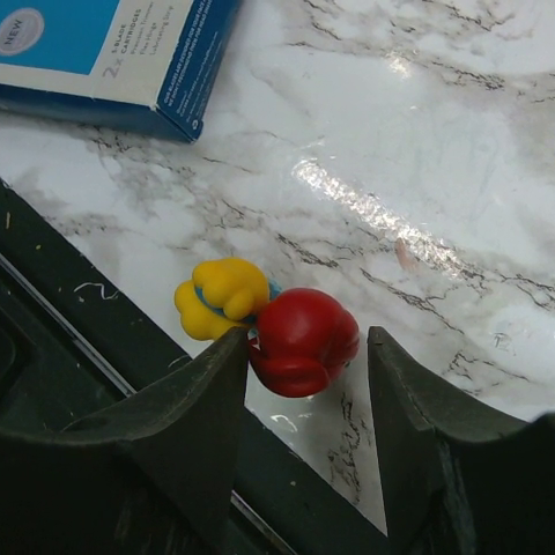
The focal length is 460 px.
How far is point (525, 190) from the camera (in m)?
0.178
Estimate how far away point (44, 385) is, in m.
0.219
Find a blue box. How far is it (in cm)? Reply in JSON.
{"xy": [120, 64], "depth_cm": 19.6}
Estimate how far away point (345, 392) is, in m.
0.183
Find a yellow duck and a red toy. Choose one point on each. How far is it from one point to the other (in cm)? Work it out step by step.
Yellow duck: at (226, 294), depth ~ 14.5 cm
Red toy: at (305, 343), depth ~ 14.0 cm
Gap in the image plane ~ 3.0 cm
Depth gap = 14.5 - 14.0 = 0.5 cm
Distance = sqrt(gap in the image plane**2 + depth gap**2) = sqrt(3.0**2 + 0.5**2) = 3.0 cm
